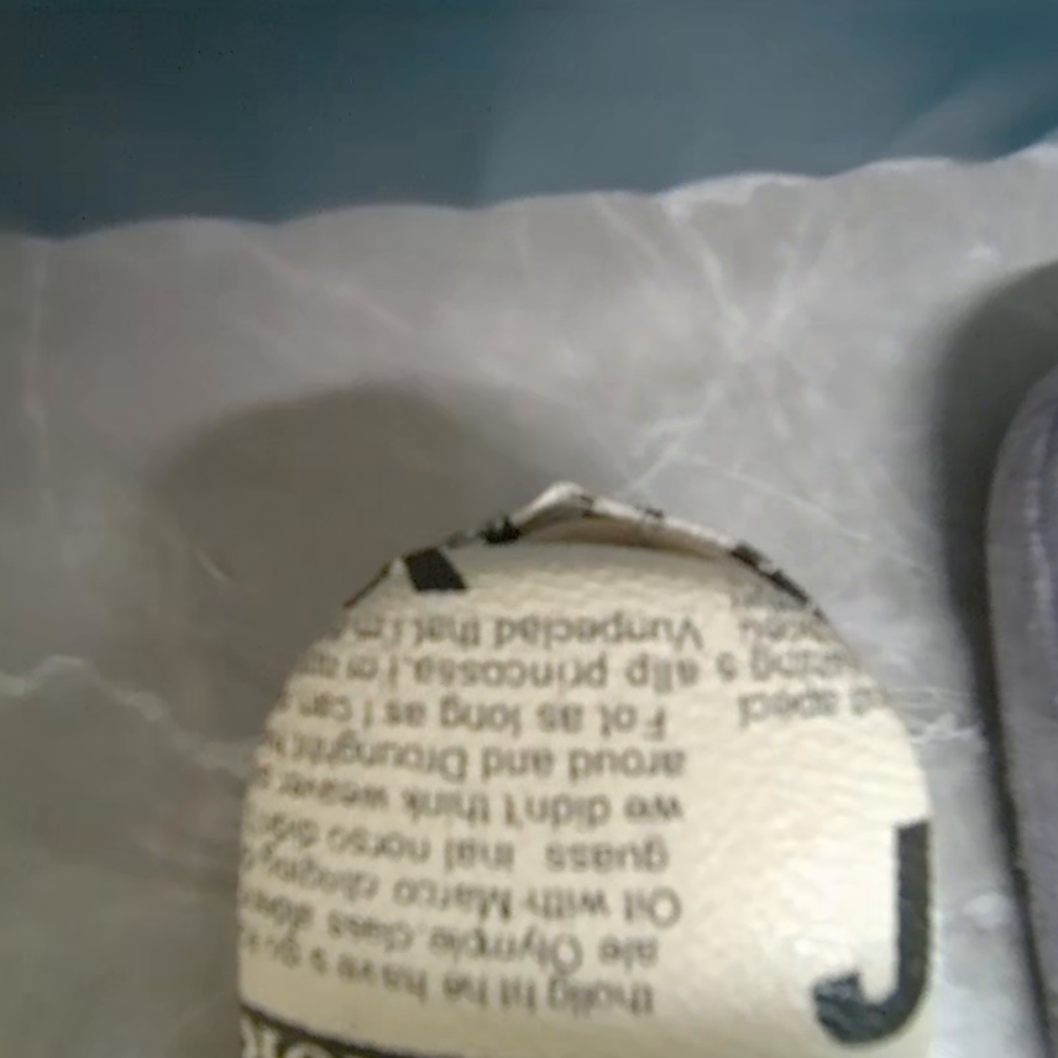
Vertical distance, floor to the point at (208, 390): 0.0 cm
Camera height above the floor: 11.3 cm
